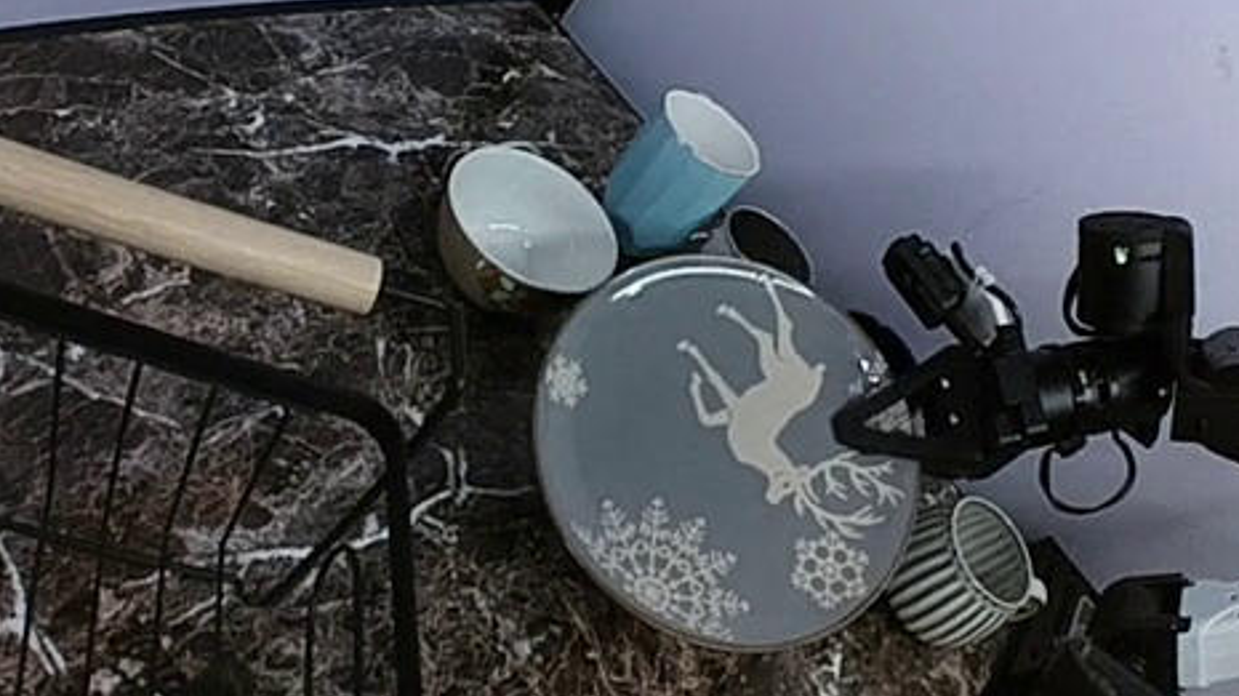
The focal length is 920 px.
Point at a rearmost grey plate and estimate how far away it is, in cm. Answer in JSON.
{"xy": [704, 494], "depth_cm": 45.5}
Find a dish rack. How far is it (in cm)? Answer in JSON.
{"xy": [73, 505], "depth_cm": 33.4}
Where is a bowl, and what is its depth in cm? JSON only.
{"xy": [510, 212], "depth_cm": 59.4}
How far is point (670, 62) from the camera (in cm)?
89.6
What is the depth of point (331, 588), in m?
0.384
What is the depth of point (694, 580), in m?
0.422
